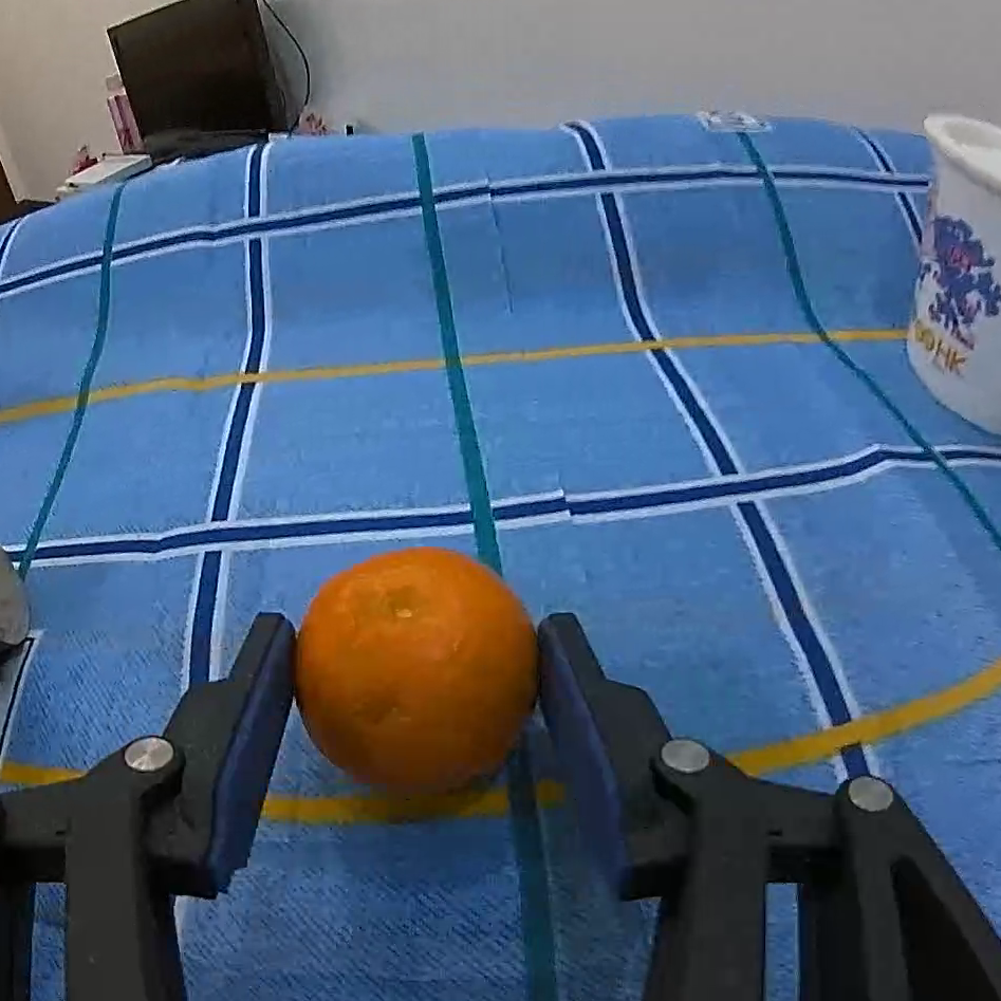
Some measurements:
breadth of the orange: 4.2 cm
